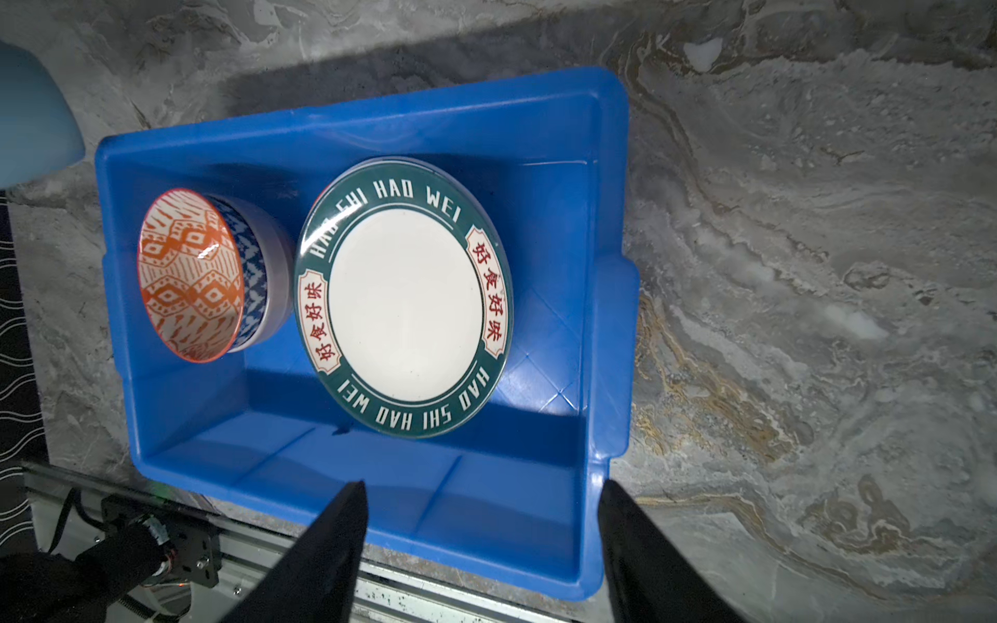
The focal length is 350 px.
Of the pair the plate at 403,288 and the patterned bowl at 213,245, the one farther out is the patterned bowl.
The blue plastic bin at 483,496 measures 0.242 meters across.
